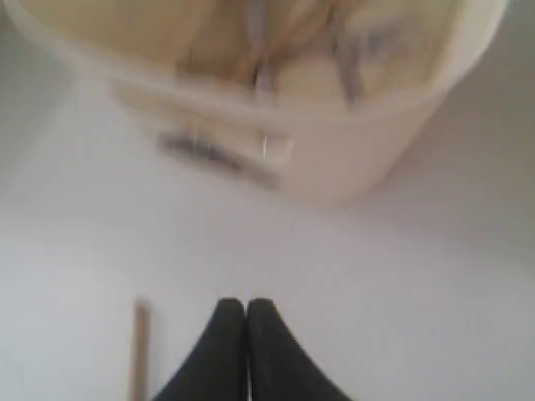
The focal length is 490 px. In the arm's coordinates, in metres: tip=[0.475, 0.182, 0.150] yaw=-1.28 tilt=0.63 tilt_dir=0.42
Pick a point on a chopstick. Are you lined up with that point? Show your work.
Chopstick: pixel (140, 358)
Going straight down, the gripper lands at: (254, 353)
Gap right in the picture: about -0.063 m
Gap up in the picture: about -0.003 m
Picture right, in the arm's axes = (cos(yaw), sin(yaw)) = (cos(-1.28), sin(-1.28)) = (0.287, -0.958)
Picture up, in the arm's axes = (-sin(yaw), cos(yaw)) = (0.958, 0.287)
Move = gap right * picture right + gap up * picture up = -0.063 * (0.287, -0.958) + (-0.003) * (0.958, 0.287) = (-0.021, 0.059) m
Target = tip + move = (0.475, 0.182) + (-0.021, 0.059) = (0.454, 0.241) m
Length of the move = sqrt((-0.021)^2 + 0.059^2) = 0.063 m
Lined up (within 0.02 m)? 0.063 >= 0.02, so no
